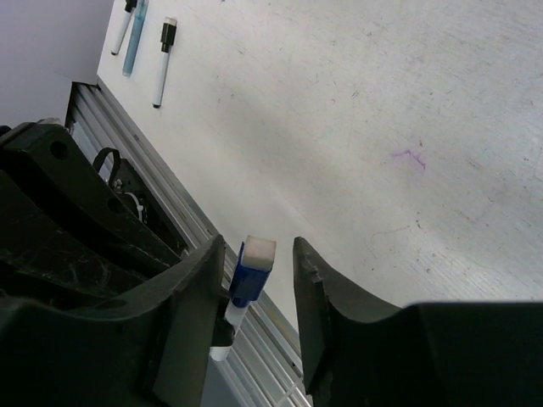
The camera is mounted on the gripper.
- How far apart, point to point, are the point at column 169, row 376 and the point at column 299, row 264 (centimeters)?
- ~6.1 centimeters.
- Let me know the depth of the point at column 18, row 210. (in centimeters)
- ~11.6 centimeters.
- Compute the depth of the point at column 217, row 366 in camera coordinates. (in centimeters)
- ~40.2 centimeters.
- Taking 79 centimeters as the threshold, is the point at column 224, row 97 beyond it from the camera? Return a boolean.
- False
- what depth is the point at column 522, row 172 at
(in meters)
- ~0.197 meters.
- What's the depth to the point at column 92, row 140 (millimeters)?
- ~598 millimeters.
